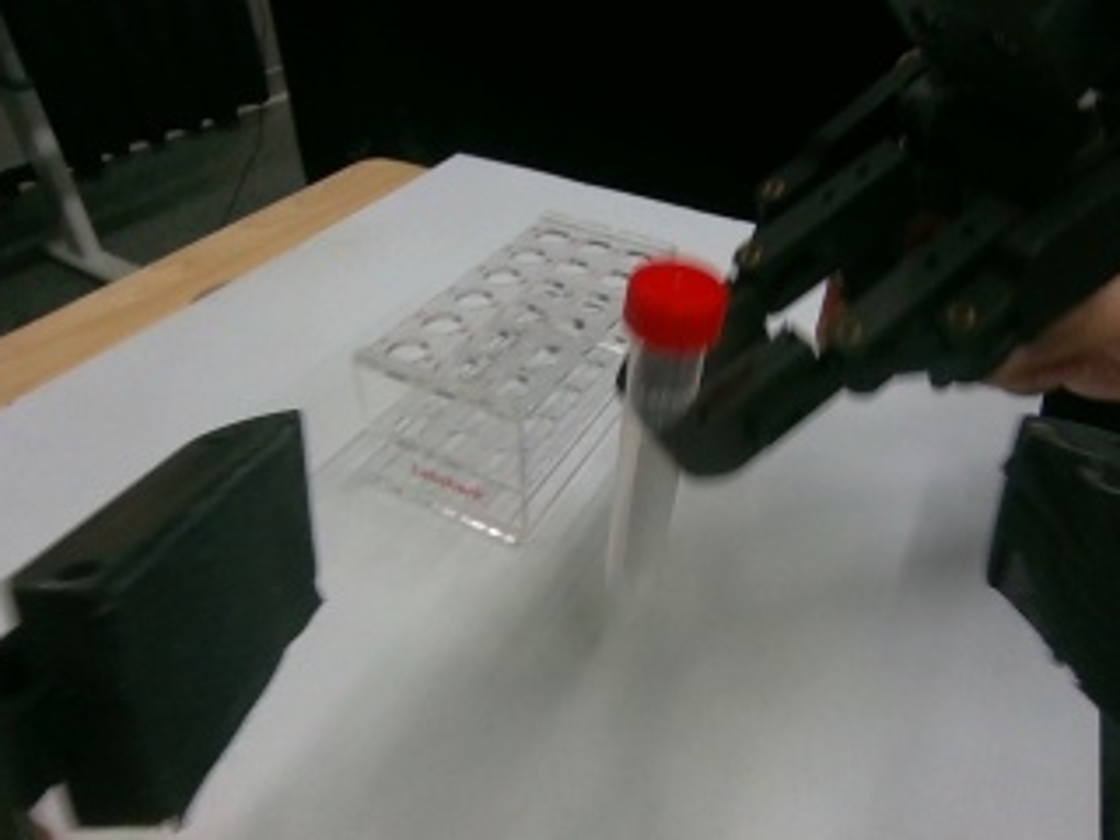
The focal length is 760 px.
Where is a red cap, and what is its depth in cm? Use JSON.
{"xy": [677, 288], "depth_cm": 16.0}
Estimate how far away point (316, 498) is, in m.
0.342
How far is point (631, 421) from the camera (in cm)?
17.7
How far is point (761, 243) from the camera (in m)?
0.199
